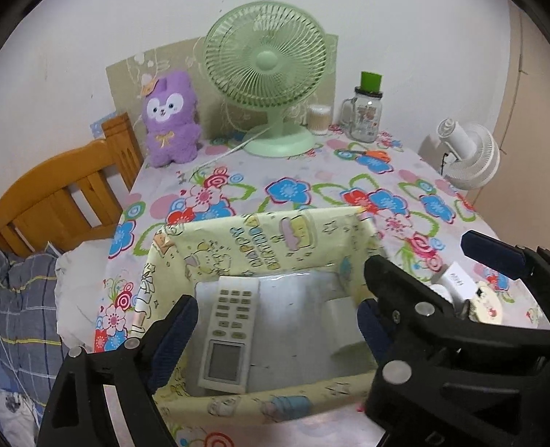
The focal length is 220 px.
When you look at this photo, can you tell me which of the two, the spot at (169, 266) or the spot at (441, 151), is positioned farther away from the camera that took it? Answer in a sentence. That would be the spot at (441, 151).
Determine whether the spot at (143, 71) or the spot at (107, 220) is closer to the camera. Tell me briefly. The spot at (143, 71), by the look of it.
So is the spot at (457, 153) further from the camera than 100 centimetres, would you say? Nope.
